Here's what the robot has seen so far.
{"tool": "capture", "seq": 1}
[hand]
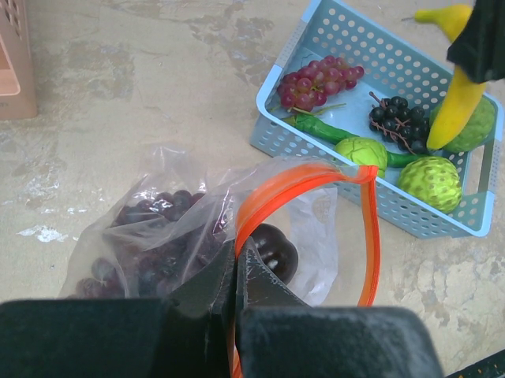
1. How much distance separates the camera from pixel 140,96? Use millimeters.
~367 mm
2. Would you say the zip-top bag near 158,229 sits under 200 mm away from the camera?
nope
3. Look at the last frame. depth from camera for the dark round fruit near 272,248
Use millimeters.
~267 mm
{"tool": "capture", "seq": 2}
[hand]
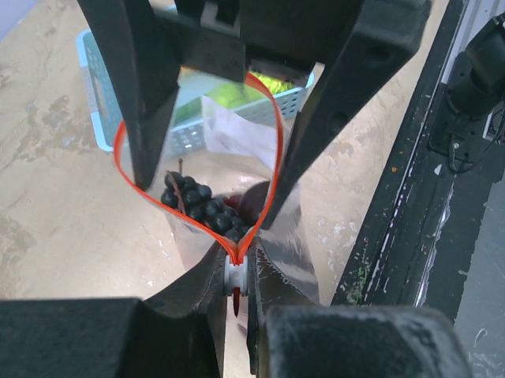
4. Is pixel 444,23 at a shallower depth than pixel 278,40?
nope
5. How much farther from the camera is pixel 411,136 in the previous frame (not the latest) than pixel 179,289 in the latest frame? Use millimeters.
330 mm
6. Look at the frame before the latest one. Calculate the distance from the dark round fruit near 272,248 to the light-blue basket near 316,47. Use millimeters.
~326 mm
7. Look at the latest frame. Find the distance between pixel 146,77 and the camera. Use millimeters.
~134 mm
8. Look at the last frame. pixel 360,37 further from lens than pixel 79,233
nope
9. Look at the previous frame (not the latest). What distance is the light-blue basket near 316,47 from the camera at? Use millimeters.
~448 mm
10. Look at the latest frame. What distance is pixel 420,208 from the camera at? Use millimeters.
~432 mm
